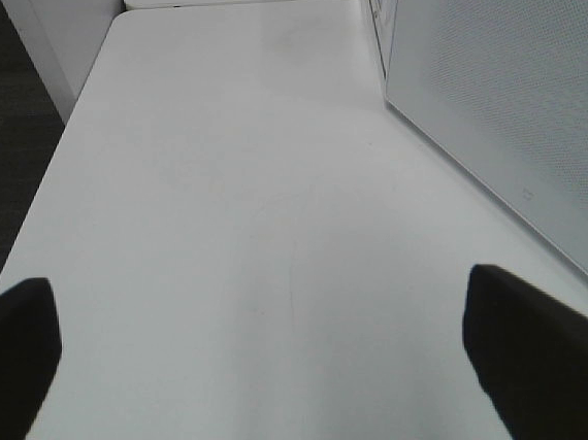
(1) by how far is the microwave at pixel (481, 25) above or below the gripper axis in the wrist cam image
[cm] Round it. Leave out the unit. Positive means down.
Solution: -4
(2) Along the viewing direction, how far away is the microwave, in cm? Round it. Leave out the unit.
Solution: 37
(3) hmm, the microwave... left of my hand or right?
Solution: right
